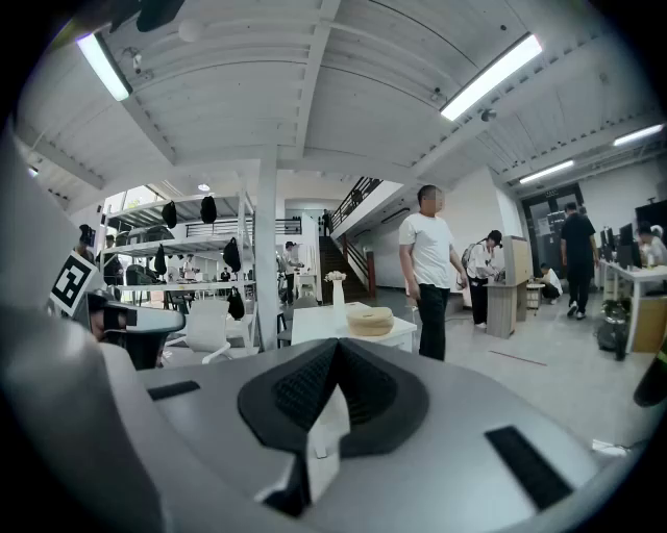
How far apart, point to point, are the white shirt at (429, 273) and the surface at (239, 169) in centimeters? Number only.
269
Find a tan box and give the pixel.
(370, 320)
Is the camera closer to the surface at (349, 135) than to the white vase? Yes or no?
no
